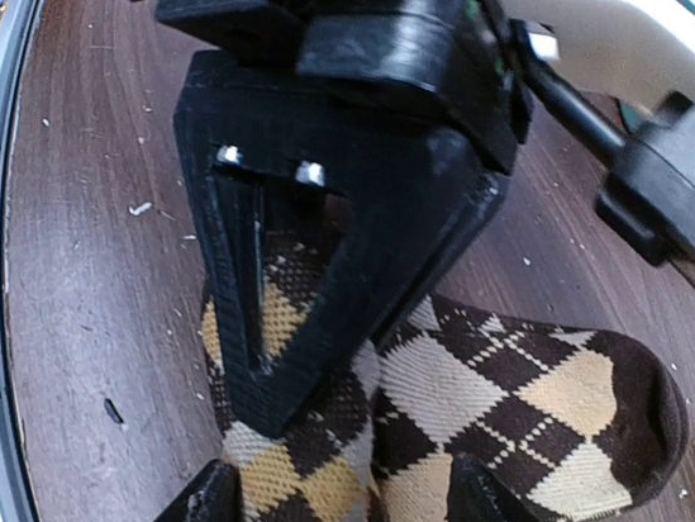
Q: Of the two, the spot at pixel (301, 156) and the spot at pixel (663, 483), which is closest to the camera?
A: the spot at pixel (301, 156)
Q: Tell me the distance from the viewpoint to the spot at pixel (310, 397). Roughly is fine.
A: 0.09 meters
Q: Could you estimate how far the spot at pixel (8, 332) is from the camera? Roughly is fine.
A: 0.11 meters
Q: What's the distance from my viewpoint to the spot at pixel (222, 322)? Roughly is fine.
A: 0.09 meters
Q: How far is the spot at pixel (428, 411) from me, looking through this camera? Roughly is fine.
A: 0.12 meters
